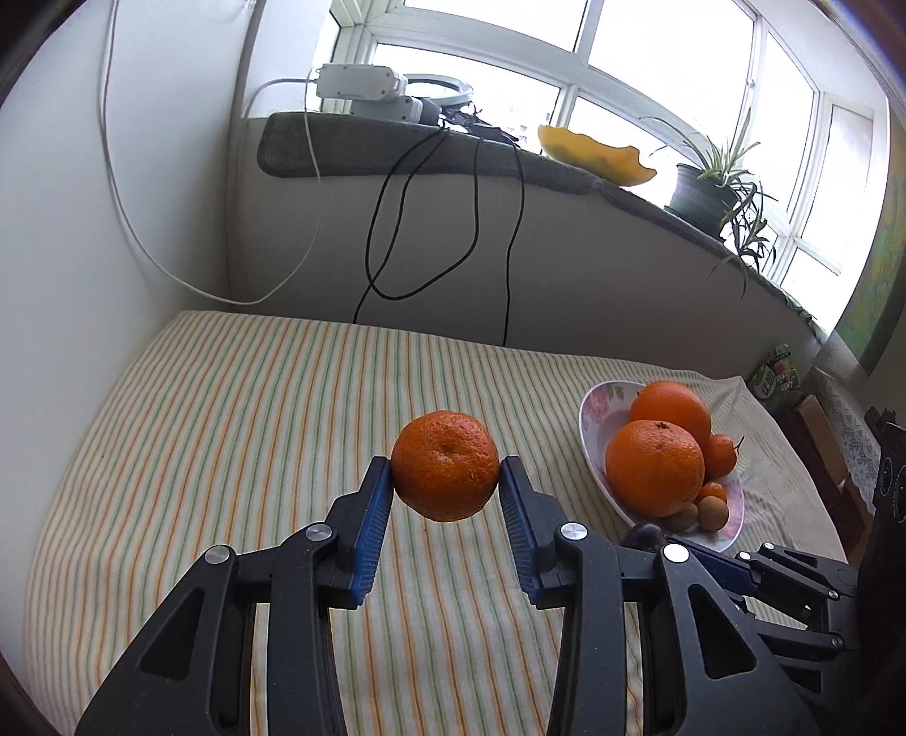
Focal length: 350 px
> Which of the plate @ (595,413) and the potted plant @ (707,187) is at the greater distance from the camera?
The potted plant is the farther one.
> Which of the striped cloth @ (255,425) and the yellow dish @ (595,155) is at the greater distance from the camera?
The yellow dish is the farther one.
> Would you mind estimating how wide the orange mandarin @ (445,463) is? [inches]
Just about 1.4 in.
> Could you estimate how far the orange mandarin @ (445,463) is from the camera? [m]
Roughly 0.105 m.
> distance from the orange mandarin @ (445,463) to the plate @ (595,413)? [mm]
My estimate is 191 mm.
